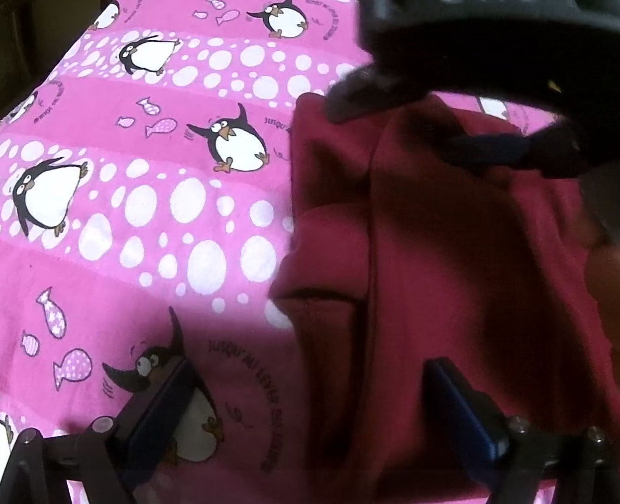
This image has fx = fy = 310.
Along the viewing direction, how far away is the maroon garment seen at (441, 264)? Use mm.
127 mm, roughly.
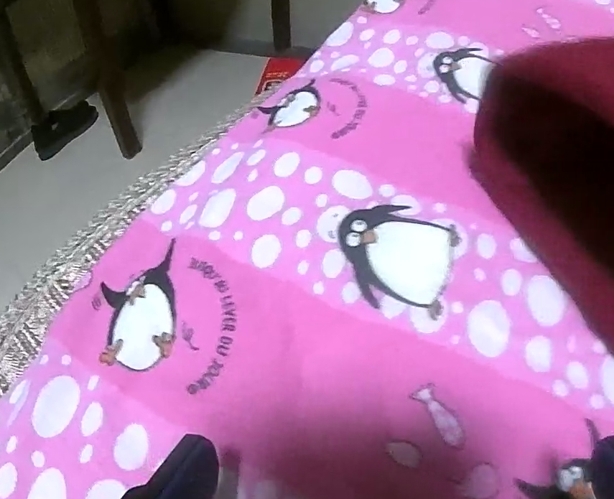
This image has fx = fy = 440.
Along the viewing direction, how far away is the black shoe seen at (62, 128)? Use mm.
1515 mm, roughly.
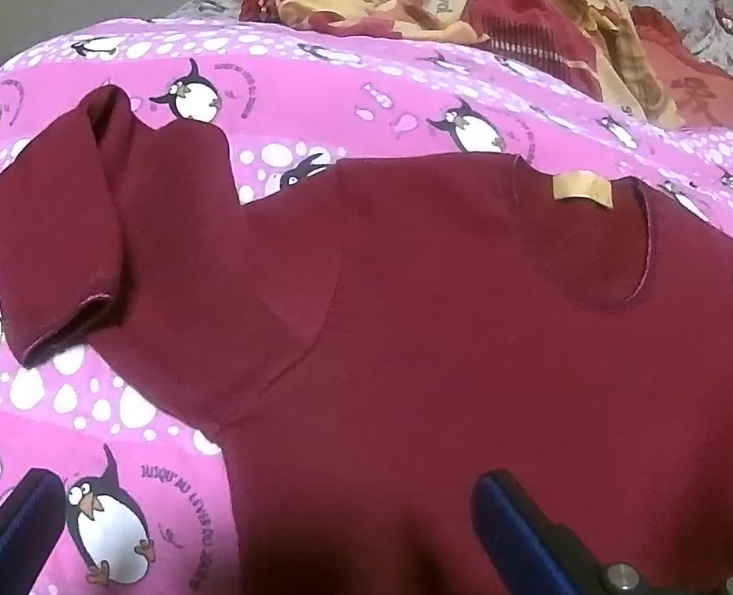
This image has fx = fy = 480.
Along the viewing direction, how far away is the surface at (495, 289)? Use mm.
254 mm, roughly.
